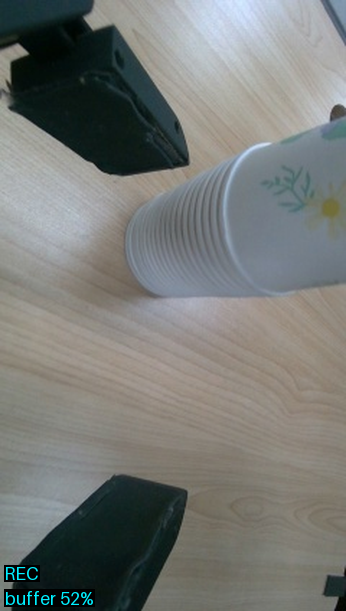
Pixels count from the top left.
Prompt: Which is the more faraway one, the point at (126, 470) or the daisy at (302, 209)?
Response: Given the point at (126, 470) and the daisy at (302, 209), the farther one from the lens is the point at (126, 470).

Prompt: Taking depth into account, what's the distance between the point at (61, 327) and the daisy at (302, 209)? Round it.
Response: From the point at (61, 327) to the daisy at (302, 209) it is 15 centimeters.

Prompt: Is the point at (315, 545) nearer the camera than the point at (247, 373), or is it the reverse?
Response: The point at (315, 545) and the point at (247, 373) differ in depth, and the closer of them is the point at (247, 373).

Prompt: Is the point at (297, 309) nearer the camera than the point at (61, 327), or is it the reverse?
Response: Between the point at (297, 309) and the point at (61, 327), the one closer to the camera is the point at (61, 327).

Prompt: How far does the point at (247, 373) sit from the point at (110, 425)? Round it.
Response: Taking depth into account, the point at (110, 425) and the point at (247, 373) are 13 centimeters apart.

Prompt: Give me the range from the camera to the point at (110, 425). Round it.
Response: The point at (110, 425) has a depth from the camera of 21 centimeters.

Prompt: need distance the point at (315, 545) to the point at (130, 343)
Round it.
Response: The actual distance between the point at (315, 545) and the point at (130, 343) is close to 33 centimeters.

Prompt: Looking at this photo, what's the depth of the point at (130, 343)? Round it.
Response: From where the picture was taken, the point at (130, 343) is about 22 centimeters away.

